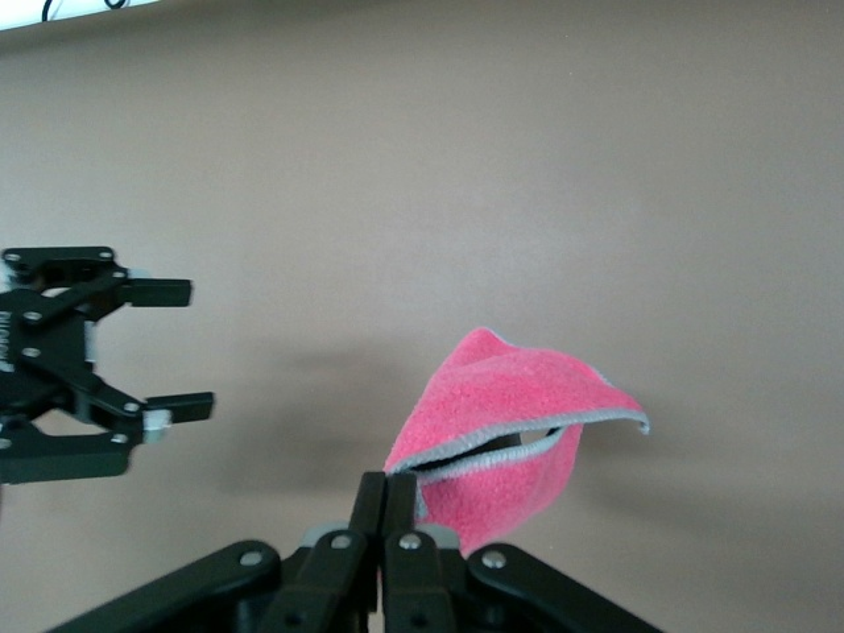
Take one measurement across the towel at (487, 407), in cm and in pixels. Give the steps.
Physical size ≈ 7.0 cm
Opposite edges: (449, 356), (554, 498)
Size in the image = sqrt((554 - 449)^2 + (498 - 356)^2) = 177 px
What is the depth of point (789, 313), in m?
0.458
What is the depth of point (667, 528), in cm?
47.6
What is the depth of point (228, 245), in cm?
63.3
